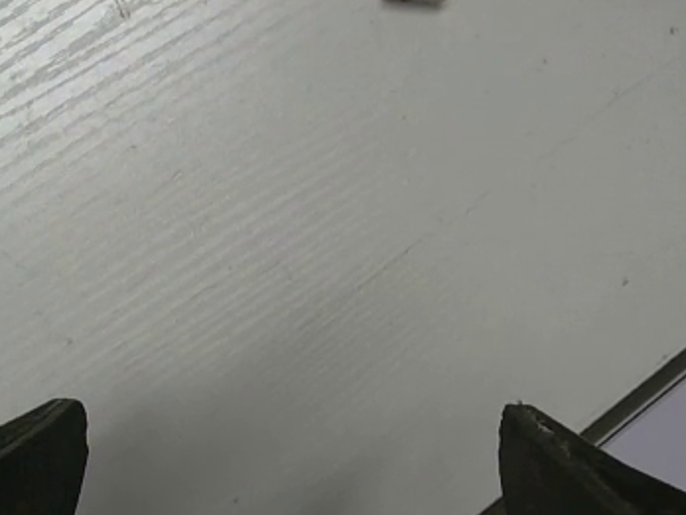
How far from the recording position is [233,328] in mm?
242

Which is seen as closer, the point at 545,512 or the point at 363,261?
the point at 545,512

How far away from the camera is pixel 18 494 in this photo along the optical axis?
114 millimetres

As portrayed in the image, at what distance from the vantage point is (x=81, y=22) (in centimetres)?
22.6

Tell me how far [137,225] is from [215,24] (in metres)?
0.07

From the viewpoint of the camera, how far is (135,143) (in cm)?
23.2

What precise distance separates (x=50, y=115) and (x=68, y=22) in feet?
0.09

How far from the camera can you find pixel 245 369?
24.3cm

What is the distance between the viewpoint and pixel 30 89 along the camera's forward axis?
0.731 ft

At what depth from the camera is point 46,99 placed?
22.4cm

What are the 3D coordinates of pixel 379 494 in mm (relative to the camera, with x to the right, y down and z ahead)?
(12, 81, 258)

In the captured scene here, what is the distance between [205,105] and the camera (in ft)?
0.78

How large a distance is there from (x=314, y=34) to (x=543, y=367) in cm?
13.7

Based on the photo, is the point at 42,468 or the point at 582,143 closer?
the point at 42,468

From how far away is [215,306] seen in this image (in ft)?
0.79

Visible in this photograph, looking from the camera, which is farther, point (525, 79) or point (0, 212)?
point (525, 79)

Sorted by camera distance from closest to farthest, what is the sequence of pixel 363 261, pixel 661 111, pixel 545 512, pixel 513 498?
pixel 545 512 → pixel 513 498 → pixel 363 261 → pixel 661 111

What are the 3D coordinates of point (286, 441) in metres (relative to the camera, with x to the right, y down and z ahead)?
(-0.018, 0.060, 0.248)

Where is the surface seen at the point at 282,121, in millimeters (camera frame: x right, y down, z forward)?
(-19, -42, 244)

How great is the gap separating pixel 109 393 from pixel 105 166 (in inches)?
2.68

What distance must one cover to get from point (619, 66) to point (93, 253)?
0.618 feet

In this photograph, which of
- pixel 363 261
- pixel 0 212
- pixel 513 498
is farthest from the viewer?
pixel 363 261

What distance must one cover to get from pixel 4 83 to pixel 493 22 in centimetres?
15.4
